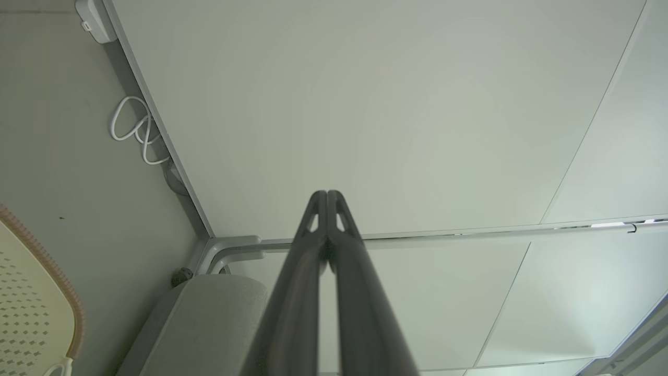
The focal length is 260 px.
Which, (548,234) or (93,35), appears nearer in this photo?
(93,35)

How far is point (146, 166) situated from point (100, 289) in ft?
1.057

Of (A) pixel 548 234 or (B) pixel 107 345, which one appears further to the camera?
(A) pixel 548 234

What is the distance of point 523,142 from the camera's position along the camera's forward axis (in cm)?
68.8

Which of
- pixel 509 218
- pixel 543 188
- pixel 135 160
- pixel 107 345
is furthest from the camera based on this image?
pixel 509 218

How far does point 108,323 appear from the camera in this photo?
21.14 inches

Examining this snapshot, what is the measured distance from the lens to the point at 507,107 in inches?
25.10

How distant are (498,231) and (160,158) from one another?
111.0 cm

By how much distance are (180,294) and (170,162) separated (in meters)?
0.393

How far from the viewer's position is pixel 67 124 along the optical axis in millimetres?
482

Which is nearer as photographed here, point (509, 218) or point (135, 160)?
point (135, 160)

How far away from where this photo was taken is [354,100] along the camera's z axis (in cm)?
63.1

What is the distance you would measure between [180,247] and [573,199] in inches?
50.34

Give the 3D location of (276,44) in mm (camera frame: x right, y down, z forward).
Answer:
(-130, -305, 564)

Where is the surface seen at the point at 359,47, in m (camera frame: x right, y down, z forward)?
(0.056, -0.301, 0.568)

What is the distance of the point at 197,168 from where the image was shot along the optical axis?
736mm

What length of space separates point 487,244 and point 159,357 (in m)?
0.990

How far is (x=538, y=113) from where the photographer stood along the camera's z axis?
64.4 centimetres

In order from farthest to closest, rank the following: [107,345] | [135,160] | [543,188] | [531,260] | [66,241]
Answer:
1. [531,260]
2. [543,188]
3. [135,160]
4. [107,345]
5. [66,241]

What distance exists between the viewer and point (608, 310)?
3.597 ft

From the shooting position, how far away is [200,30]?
0.546 m

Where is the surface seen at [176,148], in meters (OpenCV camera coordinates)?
(-0.444, -0.090, 0.701)

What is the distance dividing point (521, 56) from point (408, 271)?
0.757 metres
